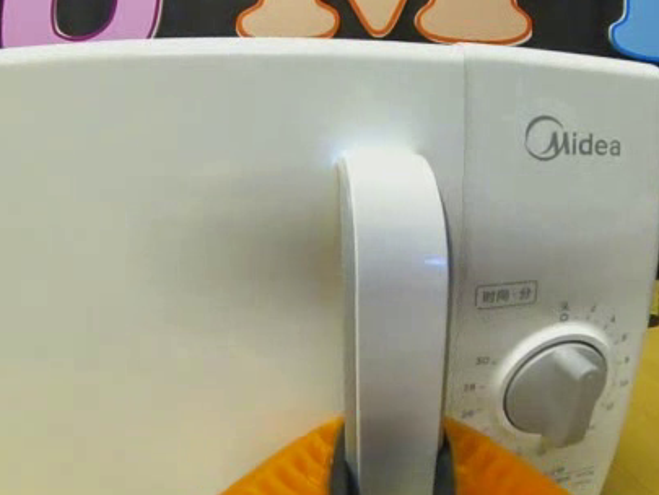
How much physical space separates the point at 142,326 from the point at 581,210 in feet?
0.413

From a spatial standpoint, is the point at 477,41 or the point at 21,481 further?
the point at 477,41

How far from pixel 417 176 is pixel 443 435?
68mm

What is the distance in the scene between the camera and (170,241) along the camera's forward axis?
12.8 cm

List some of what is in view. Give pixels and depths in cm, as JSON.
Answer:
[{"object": "white microwave", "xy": [78, 254], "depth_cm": 12.7}, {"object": "dial panel", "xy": [555, 393], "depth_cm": 13.9}]

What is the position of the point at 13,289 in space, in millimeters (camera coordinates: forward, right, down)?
(127, -89, 15)

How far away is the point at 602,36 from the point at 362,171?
1.941 feet

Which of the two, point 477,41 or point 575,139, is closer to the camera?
point 575,139

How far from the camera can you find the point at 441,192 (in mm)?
128

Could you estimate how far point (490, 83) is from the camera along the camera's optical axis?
12.3 cm

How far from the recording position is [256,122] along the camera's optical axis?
12.2cm

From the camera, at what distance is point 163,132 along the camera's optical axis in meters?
0.121

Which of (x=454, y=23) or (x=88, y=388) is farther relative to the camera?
(x=454, y=23)

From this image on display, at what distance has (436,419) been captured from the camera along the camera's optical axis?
4.33 inches

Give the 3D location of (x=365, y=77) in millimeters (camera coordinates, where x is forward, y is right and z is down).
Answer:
(121, 8, -47)

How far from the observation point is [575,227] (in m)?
0.134

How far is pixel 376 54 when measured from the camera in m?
0.120

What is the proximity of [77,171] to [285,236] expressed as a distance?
2.26 inches
